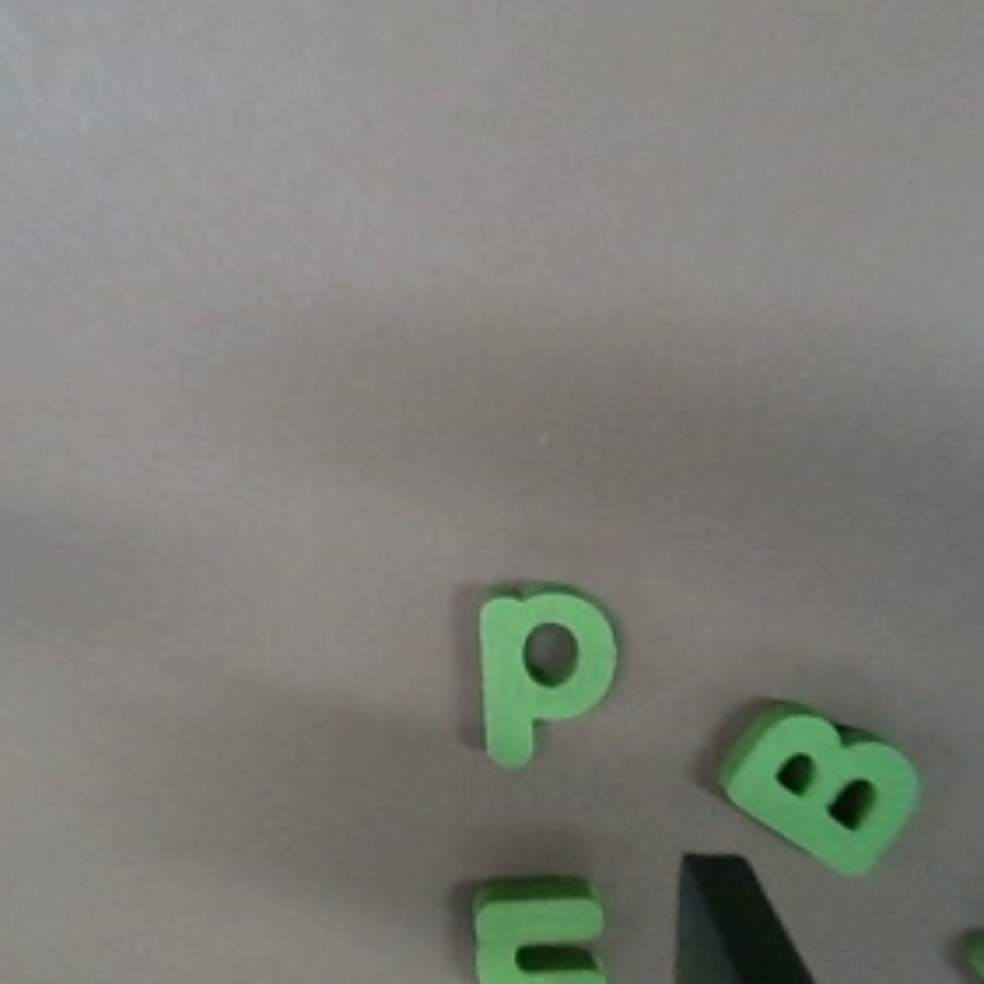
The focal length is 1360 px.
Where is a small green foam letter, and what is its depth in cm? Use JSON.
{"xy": [527, 691], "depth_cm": 24.8}
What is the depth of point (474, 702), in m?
0.255
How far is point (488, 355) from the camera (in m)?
0.246
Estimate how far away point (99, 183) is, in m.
0.244
